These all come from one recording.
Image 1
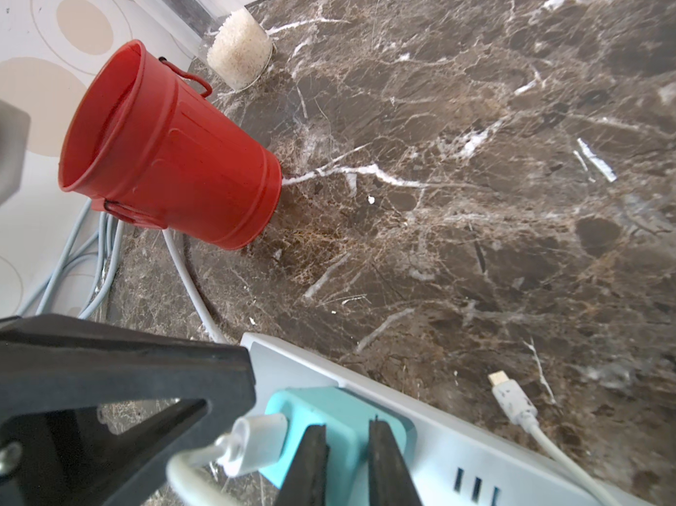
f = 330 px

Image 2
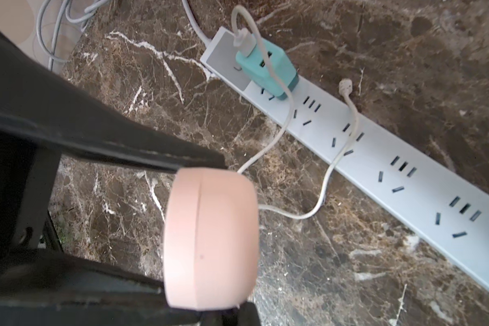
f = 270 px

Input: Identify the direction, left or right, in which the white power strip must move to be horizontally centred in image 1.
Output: Left.
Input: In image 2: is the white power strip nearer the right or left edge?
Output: Right.
